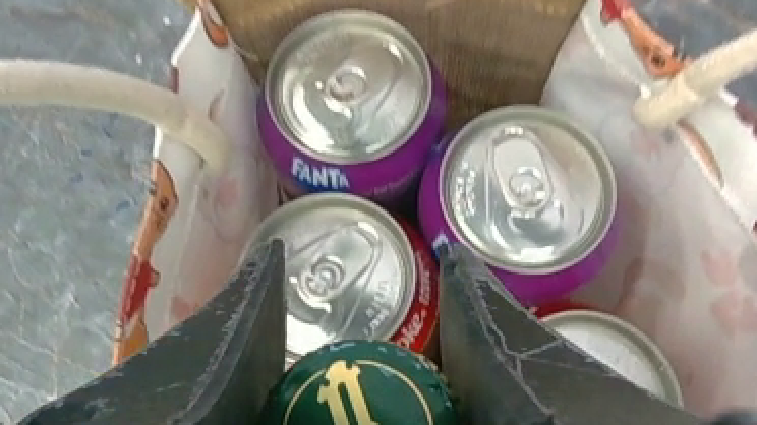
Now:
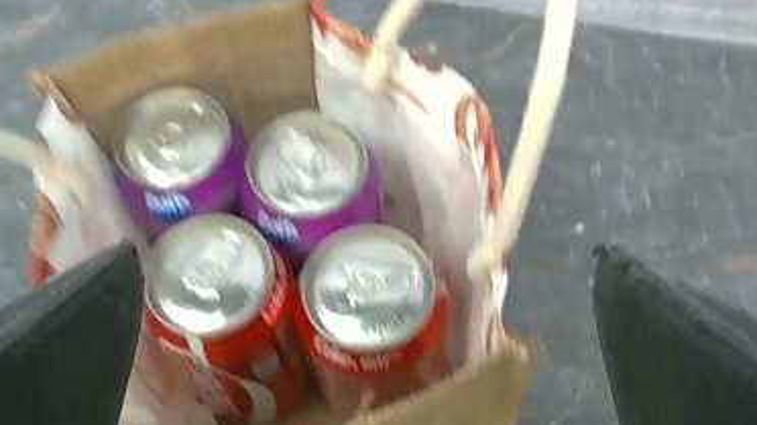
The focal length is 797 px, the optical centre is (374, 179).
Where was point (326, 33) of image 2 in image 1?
[611, 20]
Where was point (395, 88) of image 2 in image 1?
[686, 130]
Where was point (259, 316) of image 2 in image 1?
hidden
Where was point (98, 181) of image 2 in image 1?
[231, 131]
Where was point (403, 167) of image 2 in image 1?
[643, 214]
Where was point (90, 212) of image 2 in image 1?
[210, 179]
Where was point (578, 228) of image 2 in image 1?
out of view
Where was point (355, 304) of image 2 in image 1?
out of view
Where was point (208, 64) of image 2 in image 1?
out of view
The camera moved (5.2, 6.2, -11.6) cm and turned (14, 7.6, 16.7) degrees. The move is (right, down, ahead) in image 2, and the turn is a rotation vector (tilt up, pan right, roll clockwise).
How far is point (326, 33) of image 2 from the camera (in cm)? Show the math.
Match in image 1: (611, 20)
Lens distortion: small
Without the rotation = (611, 20) rotated by (-14, -7.6, -16.7) degrees = (471, 173)
Shift in x = 471 - 326 = 145 px
Pixels from centre = 471 - 374 = 97 px
Depth = (focal length * move right - pixels from centre * move ahead) / shift = (797 * 5.2 - 97 * (-11.6)) / 145 = (4144.4 - (-1125.2)) / 145 = 5269.6 / 145 = 36.3 cm
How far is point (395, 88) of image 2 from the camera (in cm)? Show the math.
Match in image 1: (686, 130)
Lens distortion: small
Without the rotation = (686, 130) rotated by (-14, -7.6, -16.7) degrees = (573, 252)
Shift in x = 573 - 395 = 178 px
Pixels from centre = 573 - 374 = 199 px
Depth = (focal length * move right - pixels from centre * move ahead) / shift = (797 * 5.2 - 199 * (-11.6)) / 178 = (4144.4 - (-2308.4)) / 178 = 6452.8 / 178 = 36.3 cm
